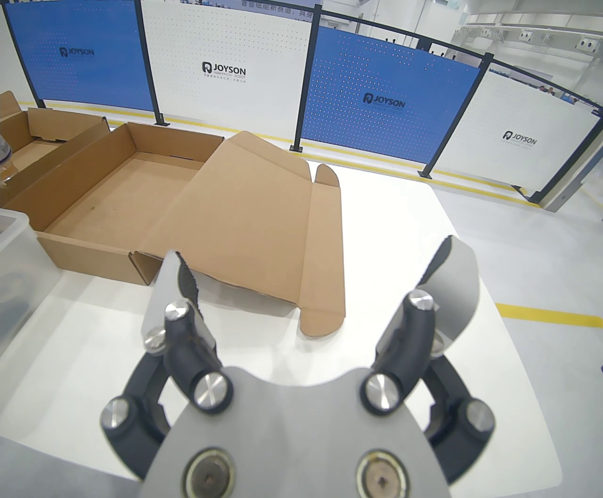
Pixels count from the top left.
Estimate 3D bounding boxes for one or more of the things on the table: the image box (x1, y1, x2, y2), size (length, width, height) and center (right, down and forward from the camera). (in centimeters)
- open brown cardboard box: [7, 123, 345, 336]; [54.5, 36.3, 6.7]; [-18.6, -9.9, 37.8] cm

